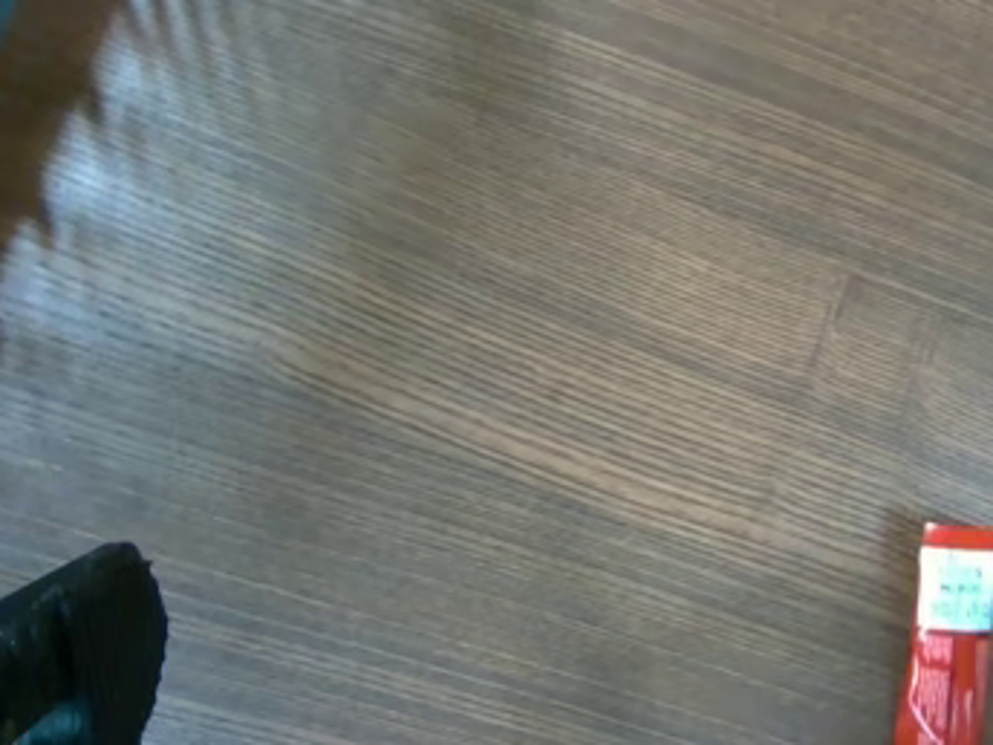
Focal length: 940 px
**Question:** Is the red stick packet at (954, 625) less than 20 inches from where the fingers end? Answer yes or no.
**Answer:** yes

